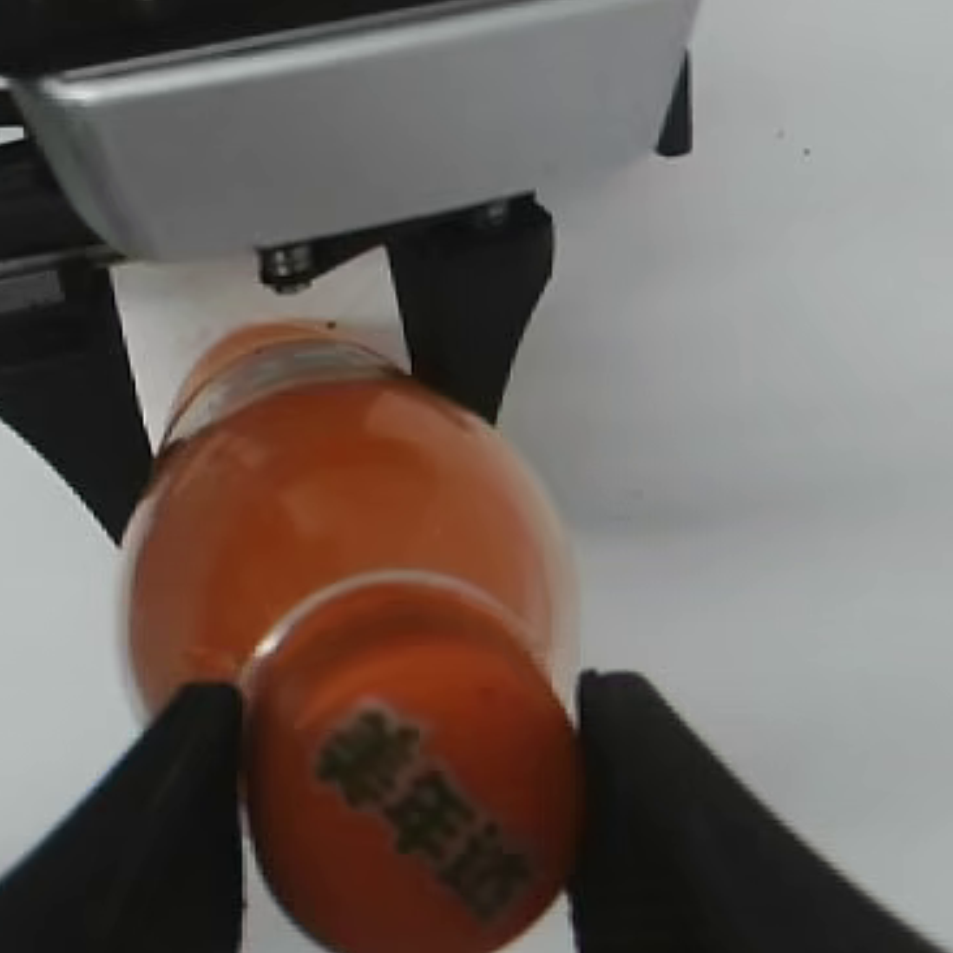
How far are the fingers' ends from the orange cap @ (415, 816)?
Approximately 0.5 in.

